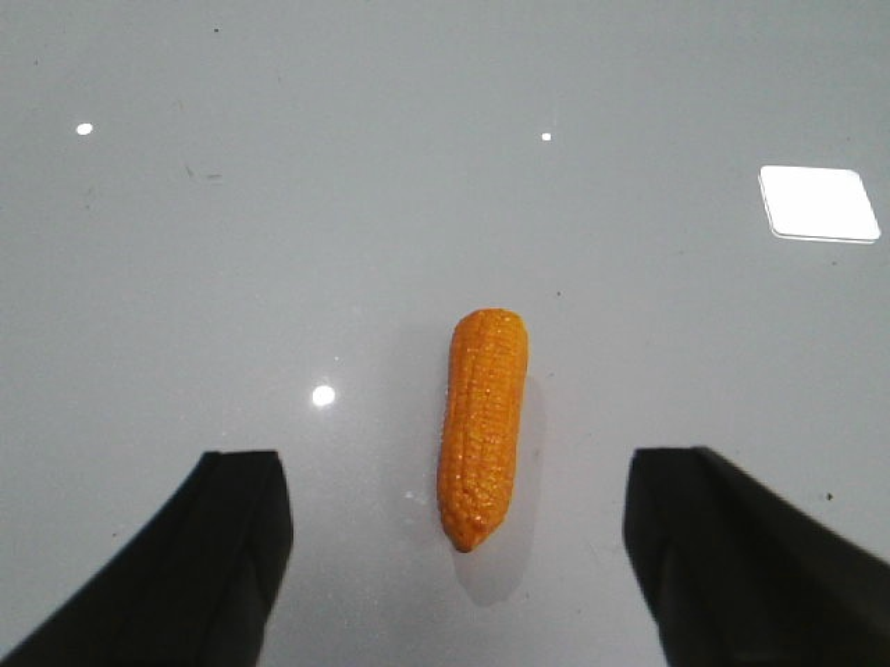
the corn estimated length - 131 millimetres
